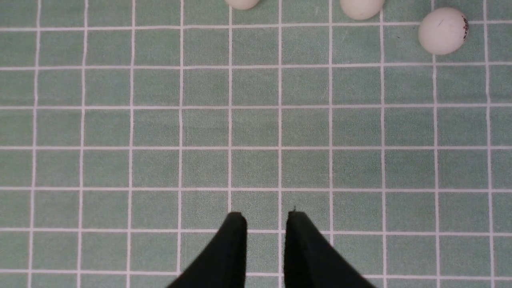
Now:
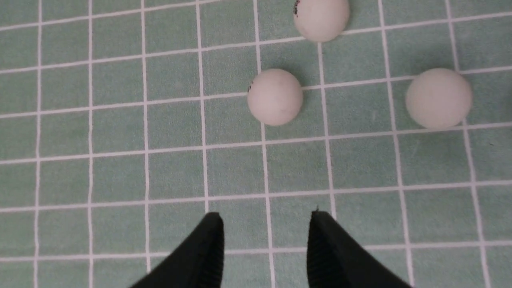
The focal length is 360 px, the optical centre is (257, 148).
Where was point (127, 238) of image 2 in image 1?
[116, 95]
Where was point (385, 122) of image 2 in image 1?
[324, 16]
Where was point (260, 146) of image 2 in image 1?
[227, 29]
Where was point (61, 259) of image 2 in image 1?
[59, 109]
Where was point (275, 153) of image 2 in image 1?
[239, 35]
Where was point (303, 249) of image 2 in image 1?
on the gripper
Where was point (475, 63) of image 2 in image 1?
out of view
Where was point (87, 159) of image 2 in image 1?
[83, 31]
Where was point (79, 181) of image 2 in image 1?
[75, 48]
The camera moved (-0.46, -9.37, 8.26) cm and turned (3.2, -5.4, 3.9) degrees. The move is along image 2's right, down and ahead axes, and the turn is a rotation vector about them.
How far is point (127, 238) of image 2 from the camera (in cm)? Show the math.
Match in image 1: (116, 95)
Lens distortion: small
Corrected for the turn = (116, 95) rotated by (-3.2, 5.4, -3.9) degrees = (152, 125)
Shift in y = 125 − 238 = -113 px
Pixels from centre = 125 − 148 = -23 px
Depth = (focal length × move down − pixels from centre × move ahead) / shift = (360 × (-9.37) − (-23) × 8.26) / (-113) = (-3373.2 − (-189.98)) / (-113) = -3183.22 / (-113) = 28.2 cm
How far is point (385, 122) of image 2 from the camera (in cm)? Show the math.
Match in image 1: (324, 16)
Lens distortion: small
Corrected for the turn = (324, 16) rotated by (-3.2, 5.4, -3.9) degrees = (350, 31)
Shift in y = 31 − 122 = -91 px
Pixels from centre = 31 − 148 = -117 px
Depth = (focal length × move down − pixels from centre × move ahead) / shift = (360 × (-9.37) − (-117) × 8.26) / (-91) = (-3373.2 − (-966.42)) / (-91) = -2406.78 / (-91) = 26.4 cm
